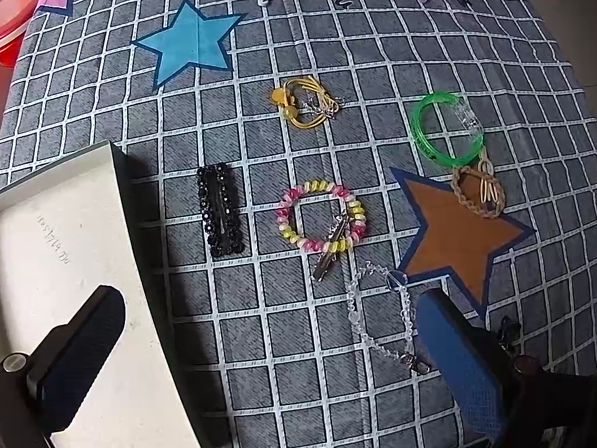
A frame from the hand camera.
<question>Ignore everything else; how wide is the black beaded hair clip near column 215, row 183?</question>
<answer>2.9 centimetres</answer>
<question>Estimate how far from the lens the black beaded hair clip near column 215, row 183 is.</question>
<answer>30.6 centimetres</answer>
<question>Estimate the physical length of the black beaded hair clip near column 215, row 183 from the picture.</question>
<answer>8.0 centimetres</answer>
